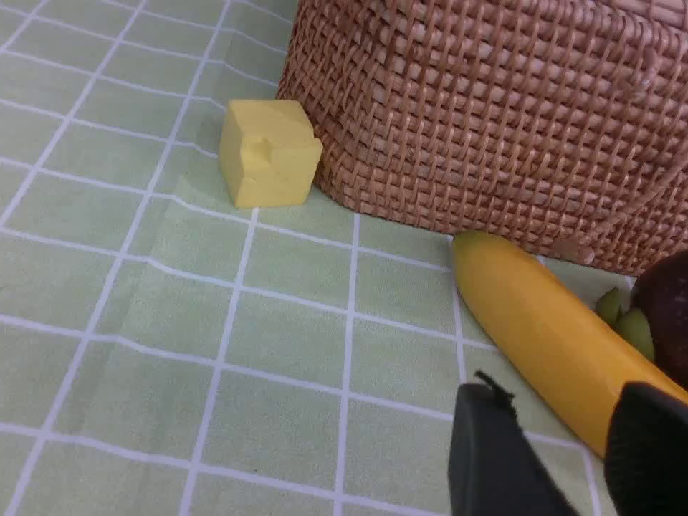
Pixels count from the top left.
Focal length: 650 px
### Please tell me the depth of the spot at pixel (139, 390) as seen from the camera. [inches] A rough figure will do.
approx. 8 in

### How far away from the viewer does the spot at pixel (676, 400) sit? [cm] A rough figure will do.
approx. 11 cm

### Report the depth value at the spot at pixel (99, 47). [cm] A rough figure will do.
approx. 34 cm

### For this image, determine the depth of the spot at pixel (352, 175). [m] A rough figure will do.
approx. 0.29 m

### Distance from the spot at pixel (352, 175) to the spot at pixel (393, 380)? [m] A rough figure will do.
approx. 0.10 m

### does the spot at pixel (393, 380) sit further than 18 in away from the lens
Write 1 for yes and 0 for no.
0

